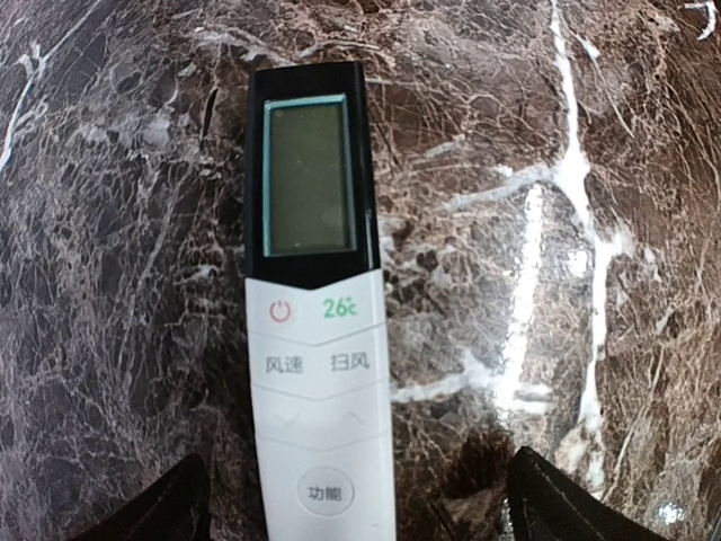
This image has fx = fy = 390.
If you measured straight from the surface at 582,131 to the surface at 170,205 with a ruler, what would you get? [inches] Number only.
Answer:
5.2
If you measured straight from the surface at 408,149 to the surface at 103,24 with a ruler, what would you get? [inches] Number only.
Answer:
5.6
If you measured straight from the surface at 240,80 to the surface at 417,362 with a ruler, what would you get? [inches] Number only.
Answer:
4.0
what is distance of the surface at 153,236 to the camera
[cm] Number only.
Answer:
10.6
